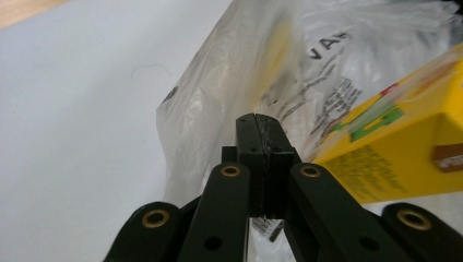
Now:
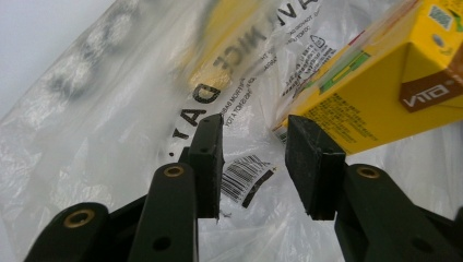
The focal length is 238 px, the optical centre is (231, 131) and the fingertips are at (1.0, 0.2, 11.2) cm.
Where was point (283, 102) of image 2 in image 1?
[311, 140]
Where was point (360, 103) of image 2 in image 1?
[392, 157]
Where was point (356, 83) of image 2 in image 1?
[388, 139]
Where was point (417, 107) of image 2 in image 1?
[449, 169]
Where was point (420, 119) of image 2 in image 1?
[452, 180]
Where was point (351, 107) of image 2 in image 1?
[382, 159]
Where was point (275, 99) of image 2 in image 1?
[304, 138]
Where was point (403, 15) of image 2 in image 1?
[438, 79]
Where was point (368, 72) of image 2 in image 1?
[402, 131]
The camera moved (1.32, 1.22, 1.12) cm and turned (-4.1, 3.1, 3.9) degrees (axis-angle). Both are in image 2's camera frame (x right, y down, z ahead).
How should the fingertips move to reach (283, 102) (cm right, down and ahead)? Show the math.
In image 1: (311, 140)
Lens distortion: small
With the camera's turn undone = (311, 140) rotated by (4.1, -3.1, -3.9) degrees = (297, 118)
Disparity in y = 118 - 102 = 16 px
Pixels from centre = 118 - 131 = -13 px
Depth = (focal length · move down - pixels from centre · move ahead) / disparity = (238 · 1.22 - (-13) · 1.12) / 16 = (290.36 - (-14.56)) / 16 = 304.92 / 16 = 19.1 cm
Right of the camera = (x - centre x) · depth / focal length = (283 - 231) · 19.1 / 238 = 4.2 cm
Down from the camera = (y - centre y) · depth / focal length = (102 - 131) · 19.1 / 238 = -2.3 cm
Offset = (right, down, depth) - fingertips = (4.2, -2.3, 19.1) - (1.0, 0.2, 11.2) = (3.2, -2.5, 7.9) cm
Would closing now pinch that exact spot? no
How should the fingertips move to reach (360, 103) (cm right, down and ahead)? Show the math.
In image 1: (392, 157)
Lens distortion: small
With the camera's turn undone = (392, 157) rotated by (4.1, -3.1, -3.9) degrees = (374, 129)
Disparity in y = 129 - 103 = 26 px
Pixels from centre = 129 - 131 = -2 px
Depth = (focal length · move down - pixels from centre · move ahead) / disparity = (238 · 1.22 - (-2) · 1.12) / 26 = (290.36 - (-2.24)) / 26 = 292.6 / 26 = 11.3 cm
Right of the camera = (x - centre x) · depth / focal length = (360 - 231) · 11.3 / 238 = 6.1 cm
Down from the camera = (y - centre y) · depth / focal length = (103 - 131) · 11.3 / 238 = -1.3 cm
Offset = (right, down, depth) - fingertips = (6.1, -1.3, 11.3) - (1.0, 0.2, 11.2) = (5.1, -1.5, 0.1) cm
Would closing now pinch that exact spot? no
